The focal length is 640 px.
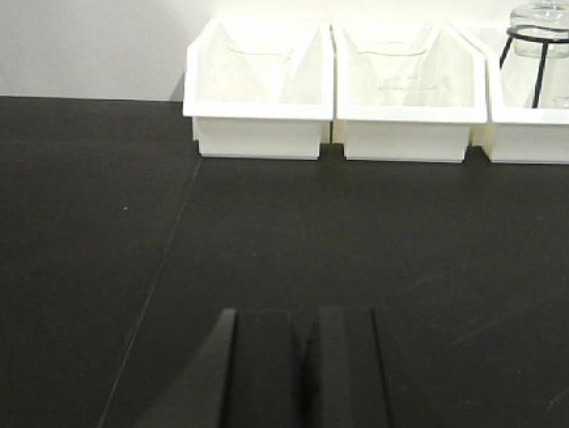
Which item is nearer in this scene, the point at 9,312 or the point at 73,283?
the point at 9,312

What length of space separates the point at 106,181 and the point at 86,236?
0.373ft

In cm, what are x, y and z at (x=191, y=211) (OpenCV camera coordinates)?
(-8.3, -0.2, 57.9)

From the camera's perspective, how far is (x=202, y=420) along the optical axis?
84 mm

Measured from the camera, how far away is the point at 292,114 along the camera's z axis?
0.655 m

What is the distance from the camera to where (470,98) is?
67.5cm

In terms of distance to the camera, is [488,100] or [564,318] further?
[488,100]

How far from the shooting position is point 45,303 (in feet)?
1.469

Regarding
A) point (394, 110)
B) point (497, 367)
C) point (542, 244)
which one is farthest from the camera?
point (394, 110)

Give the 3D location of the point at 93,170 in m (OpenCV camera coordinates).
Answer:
(-0.192, -0.044, 0.659)

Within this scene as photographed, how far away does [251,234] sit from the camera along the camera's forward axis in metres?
0.539

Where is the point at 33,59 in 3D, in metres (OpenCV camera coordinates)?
(-0.332, -0.205, 0.864)

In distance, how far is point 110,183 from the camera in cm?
62.8

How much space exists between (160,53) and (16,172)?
287 millimetres

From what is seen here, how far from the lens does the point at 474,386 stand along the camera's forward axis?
0.376 metres

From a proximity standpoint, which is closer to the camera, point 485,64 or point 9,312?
point 9,312

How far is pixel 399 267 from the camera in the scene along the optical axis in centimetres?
49.5

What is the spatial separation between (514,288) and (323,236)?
0.509 ft

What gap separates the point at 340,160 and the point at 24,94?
0.467 m

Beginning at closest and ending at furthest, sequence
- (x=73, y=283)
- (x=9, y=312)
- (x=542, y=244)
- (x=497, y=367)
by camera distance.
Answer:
1. (x=497, y=367)
2. (x=9, y=312)
3. (x=73, y=283)
4. (x=542, y=244)

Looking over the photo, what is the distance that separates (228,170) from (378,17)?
0.321 meters

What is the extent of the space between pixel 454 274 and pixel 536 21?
34.6 cm

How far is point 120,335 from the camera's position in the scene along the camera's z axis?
415mm
